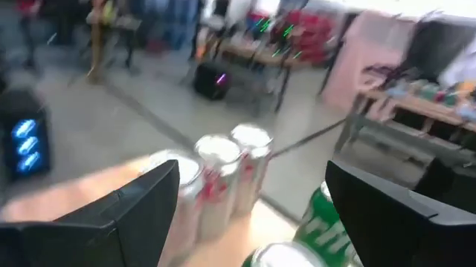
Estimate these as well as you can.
<question>Suppose the green can near (321, 233) and the placed can near (181, 241) swapped spots. In the image, which side of the green can near (321, 233) would the placed can near (181, 241) then be on: left or right? Return JSON.</question>
<answer>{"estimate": "right"}</answer>
<question>To bring the placed can near (181, 241) toward the green can near (321, 233), should the gripper drag it rightward in the image? Return JSON.</question>
<answer>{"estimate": "yes"}</answer>
